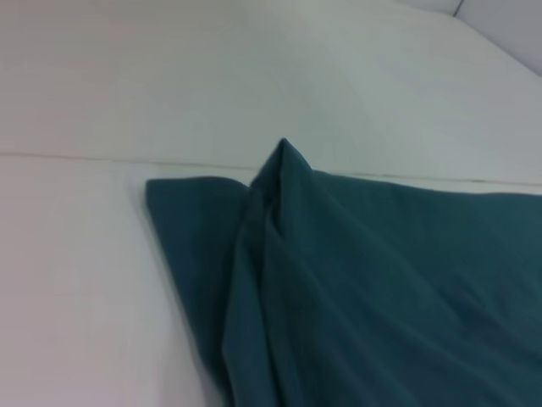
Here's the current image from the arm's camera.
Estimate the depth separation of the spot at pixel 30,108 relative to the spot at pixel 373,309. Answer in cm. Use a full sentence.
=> With the spot at pixel 373,309 set to zero depth, the spot at pixel 30,108 sits at 5.4 cm.
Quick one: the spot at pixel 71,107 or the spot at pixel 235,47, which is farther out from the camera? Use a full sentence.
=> In this photo, of the spot at pixel 235,47 and the spot at pixel 71,107, the more distant one is the spot at pixel 235,47.
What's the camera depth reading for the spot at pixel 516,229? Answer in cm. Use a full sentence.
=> The camera sees the spot at pixel 516,229 at a depth of 43.5 cm.
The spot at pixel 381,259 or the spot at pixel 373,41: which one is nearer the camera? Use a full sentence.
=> In the depth comparison of the spot at pixel 381,259 and the spot at pixel 373,41, the closer one is the spot at pixel 381,259.
